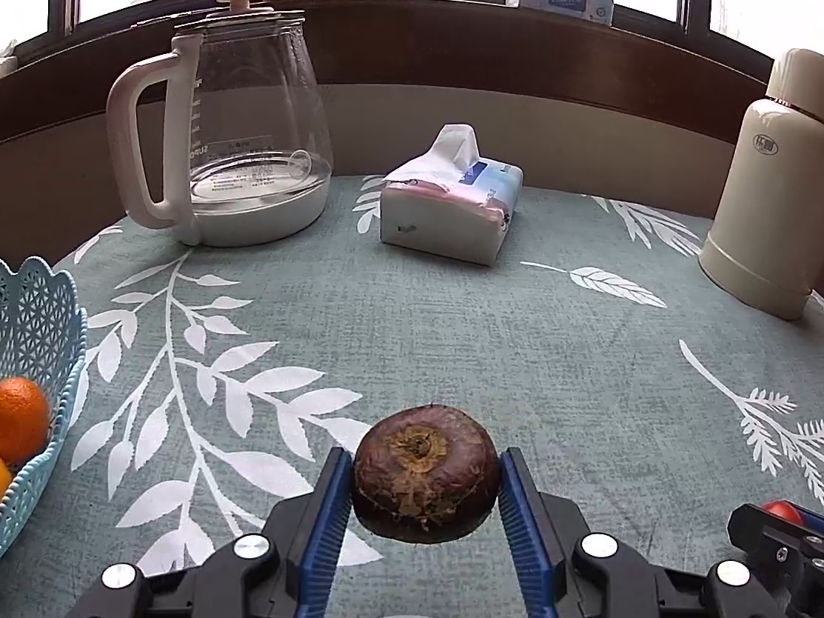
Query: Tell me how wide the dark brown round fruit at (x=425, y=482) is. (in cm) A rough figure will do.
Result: Around 4 cm across.
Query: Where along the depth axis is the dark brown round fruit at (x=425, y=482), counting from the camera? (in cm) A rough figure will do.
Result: That's 11 cm.
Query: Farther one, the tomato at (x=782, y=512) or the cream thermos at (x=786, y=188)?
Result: the cream thermos
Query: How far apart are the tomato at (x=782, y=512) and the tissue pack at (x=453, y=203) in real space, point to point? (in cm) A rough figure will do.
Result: Just about 28 cm.
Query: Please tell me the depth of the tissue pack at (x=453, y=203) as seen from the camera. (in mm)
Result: Roughly 313 mm.
